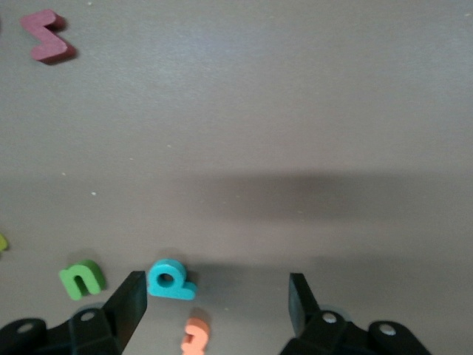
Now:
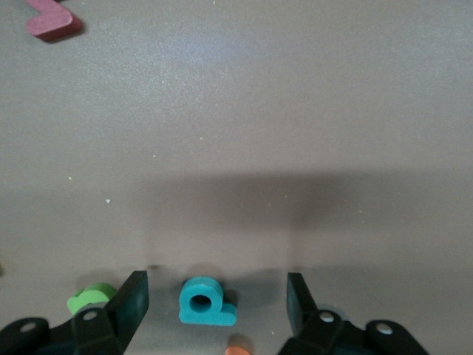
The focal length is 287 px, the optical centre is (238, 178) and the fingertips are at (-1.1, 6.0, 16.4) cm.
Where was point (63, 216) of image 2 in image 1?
[57, 204]
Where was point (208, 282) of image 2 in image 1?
[172, 263]
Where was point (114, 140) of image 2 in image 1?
[100, 145]
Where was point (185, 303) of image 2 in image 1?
[153, 279]
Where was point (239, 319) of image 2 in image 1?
[198, 295]
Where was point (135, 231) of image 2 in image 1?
[116, 219]
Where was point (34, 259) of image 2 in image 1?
[33, 238]
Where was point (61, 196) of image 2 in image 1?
[56, 188]
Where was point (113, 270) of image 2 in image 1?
[97, 249]
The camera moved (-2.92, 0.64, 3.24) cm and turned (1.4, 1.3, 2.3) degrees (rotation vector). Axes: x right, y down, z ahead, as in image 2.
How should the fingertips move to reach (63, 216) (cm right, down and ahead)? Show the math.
Same point in image 1: (57, 204)
Lens distortion: small
Corrected for the turn = (57, 204) rotated by (-1.4, -1.3, -2.3) degrees = (49, 219)
Disparity in x = 49 - 63 = -14 px
Pixels from centre = 49 - 238 = -189 px
Depth = (focal length · move right - pixels from centre · move ahead) / disparity = (287 · (-2.92) - (-189) · 3.24) / (-14) = (-838.04 - (-612.36)) / (-14) = -225.68 / (-14) = 16.1 cm
Right of the camera = (x - centre x) · depth / focal length = (63 - 238) · 16.1 / 287 = -9.8 cm
Down from the camera = (y - centre y) · depth / focal length = (216 - 178) · 16.1 / 287 = 2.1 cm
From the fingertips = (right, down, depth) - fingertips = (-9.8, 2.1, 16.1) - (-1.1, 6.0, 16.4) = (-8.7, -3.9, -0.3) cm
Between the fingers? no
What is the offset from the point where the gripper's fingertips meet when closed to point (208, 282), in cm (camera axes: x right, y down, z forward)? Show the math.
Same point in image 1: (172, 263)
Lens distortion: small
Corrected for the turn = (172, 263) rotated by (-1.4, -1.3, -2.3) degrees = (168, 274)
Disparity in x = 168 - 208 = -40 px
Pixels from centre = 168 - 238 = -70 px
Depth = (focal length · move right - pixels from centre · move ahead) / disparity = (287 · (-2.92) - (-70) · 3.24) / (-40) = (-838.04 - (-226.8)) / (-40) = -611.24 / (-40) = 15.3 cm
Right of the camera = (x - centre x) · depth / focal length = (208 - 238) · 15.3 / 287 = -1.6 cm
Down from the camera = (y - centre y) · depth / focal length = (282 - 178) · 15.3 / 287 = 5.5 cm
From the fingertips = (right, down, depth) - fingertips = (-1.6, 5.5, 15.3) - (-1.1, 6.0, 16.4) = (-0.5, -0.5, -1.1) cm
Between the fingers? yes
